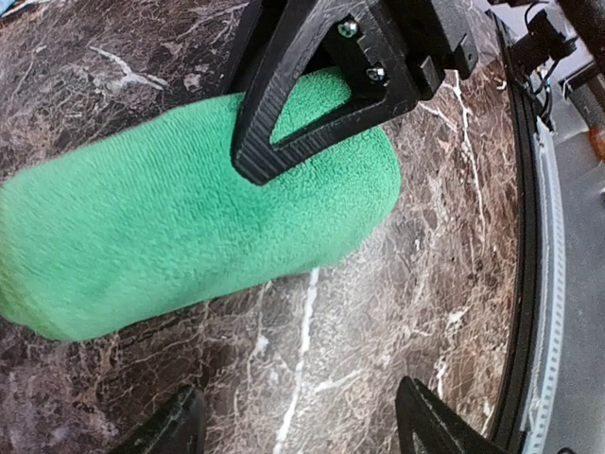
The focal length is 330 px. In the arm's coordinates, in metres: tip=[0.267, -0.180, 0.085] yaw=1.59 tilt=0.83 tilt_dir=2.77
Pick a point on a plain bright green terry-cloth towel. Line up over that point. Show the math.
Plain bright green terry-cloth towel: pixel (139, 226)
Going straight down, the gripper lands at: (247, 374)
Error right in the picture ≈ -0.052 m
Error up in the picture ≈ 0.050 m
Picture right, in the arm's axes = (cos(yaw), sin(yaw)) = (cos(1.59), sin(1.59)) = (-0.019, 1.000)
Picture up, in the arm's axes = (-sin(yaw), cos(yaw)) = (-1.000, -0.019)
Move = error right * picture right + error up * picture up = -0.052 * (-0.019, 1.000) + 0.050 * (-1.000, -0.019) = (-0.049, -0.053) m
New position = tip + move = (0.267, -0.180) + (-0.049, -0.053) = (0.218, -0.233) m
Length of the move = sqrt((-0.049)^2 + (-0.053)^2) = 0.072 m
Lined up before the move (within 0.02 m)? 0.072 >= 0.02, so no
